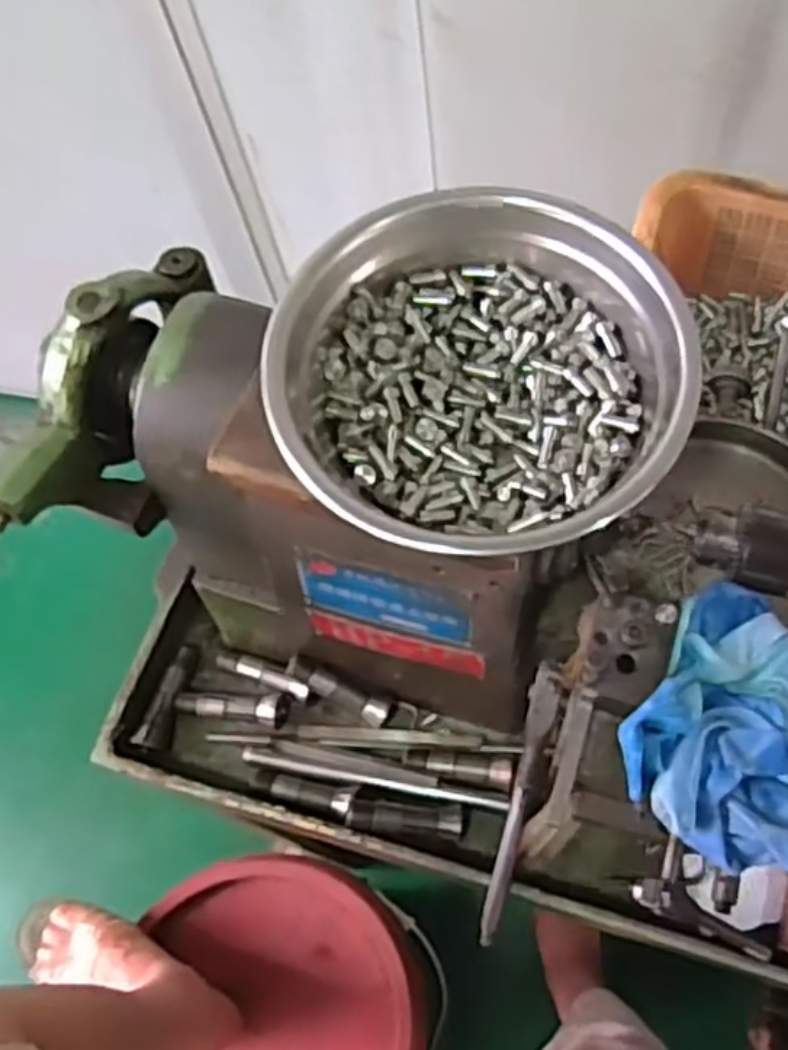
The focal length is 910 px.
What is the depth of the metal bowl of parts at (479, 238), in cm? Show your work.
Endpoints: (260, 370), (700, 370)
Physical span ≈ 18.8 cm
Span in the image = 700 − 260 = 440 px
Depth = focal length × physical span / span in the image = 910 × 18.8 / 440 = 38.9 cm
